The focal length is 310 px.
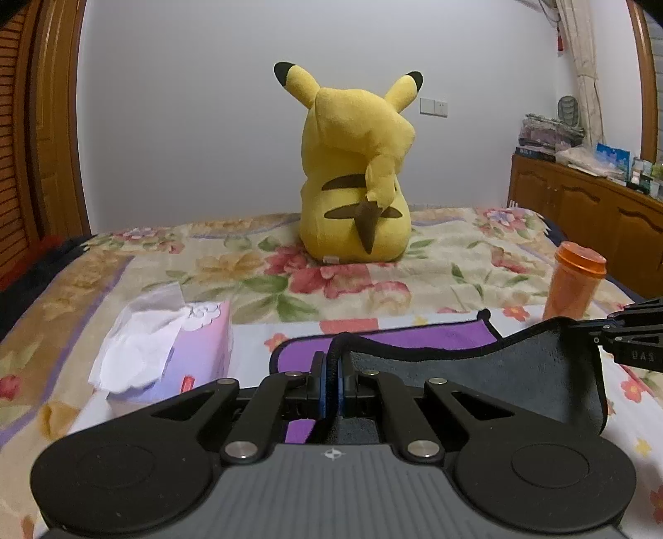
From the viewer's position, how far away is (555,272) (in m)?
0.33

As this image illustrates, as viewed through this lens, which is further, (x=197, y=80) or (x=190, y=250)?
(x=197, y=80)

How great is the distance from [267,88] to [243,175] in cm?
46.1

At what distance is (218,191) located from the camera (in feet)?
4.71

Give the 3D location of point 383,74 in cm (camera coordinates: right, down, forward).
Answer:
(23.9, -108.0, 128.3)

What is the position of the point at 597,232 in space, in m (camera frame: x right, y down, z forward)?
(1.217, -0.255, 1.032)

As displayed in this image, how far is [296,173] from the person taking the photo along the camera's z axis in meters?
1.47

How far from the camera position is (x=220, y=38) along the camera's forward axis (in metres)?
1.05

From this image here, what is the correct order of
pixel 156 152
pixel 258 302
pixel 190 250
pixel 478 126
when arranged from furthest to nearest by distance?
pixel 478 126 → pixel 156 152 → pixel 190 250 → pixel 258 302

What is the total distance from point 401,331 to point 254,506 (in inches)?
13.76

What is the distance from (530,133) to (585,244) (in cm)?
76.3

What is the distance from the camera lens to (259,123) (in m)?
1.31

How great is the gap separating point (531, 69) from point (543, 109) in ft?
0.94

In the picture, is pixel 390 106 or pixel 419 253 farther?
pixel 419 253

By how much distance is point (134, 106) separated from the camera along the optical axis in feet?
3.66

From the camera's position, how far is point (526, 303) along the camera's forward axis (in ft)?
1.57

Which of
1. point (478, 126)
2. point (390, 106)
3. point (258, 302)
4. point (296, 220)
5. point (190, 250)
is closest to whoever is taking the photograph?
point (258, 302)

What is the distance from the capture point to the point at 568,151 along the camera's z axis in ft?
3.79

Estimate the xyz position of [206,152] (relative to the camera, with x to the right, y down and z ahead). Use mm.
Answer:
(-645, -666, 1329)

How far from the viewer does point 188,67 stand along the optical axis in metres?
1.09

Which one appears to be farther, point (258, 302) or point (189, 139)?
point (189, 139)

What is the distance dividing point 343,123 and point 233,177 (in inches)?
43.64

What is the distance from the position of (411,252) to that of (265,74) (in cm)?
120.0
